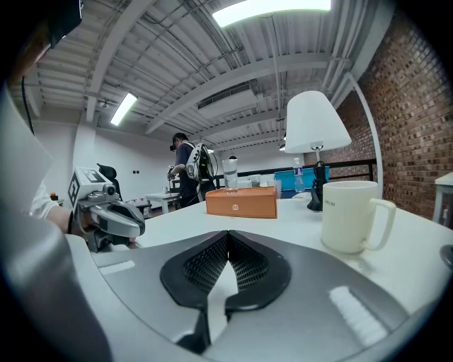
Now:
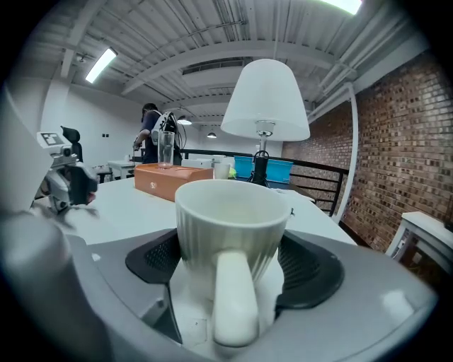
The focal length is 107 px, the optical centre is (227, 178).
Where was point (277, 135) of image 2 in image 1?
[326, 146]
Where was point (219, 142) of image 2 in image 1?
[242, 163]
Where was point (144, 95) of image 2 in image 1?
[166, 132]
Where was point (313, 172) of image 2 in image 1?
[342, 172]
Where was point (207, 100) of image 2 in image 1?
[223, 127]
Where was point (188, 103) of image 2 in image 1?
[207, 133]
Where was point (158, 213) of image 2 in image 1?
[257, 228]
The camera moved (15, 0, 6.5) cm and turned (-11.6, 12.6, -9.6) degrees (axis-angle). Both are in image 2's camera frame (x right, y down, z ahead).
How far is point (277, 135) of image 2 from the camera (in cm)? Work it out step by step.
In image 1: (326, 146)
Lens distortion: too large to triangulate
Depth ≈ 25.2 cm
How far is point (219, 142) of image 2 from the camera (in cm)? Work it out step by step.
In image 1: (242, 163)
Lens distortion: small
With the camera's turn undone = (242, 163) rotated by (11.6, -12.6, 9.6) degrees = (223, 141)
Shift in x = 223 − 219 = 4 px, too small to triangulate
Depth ≈ 452.0 cm
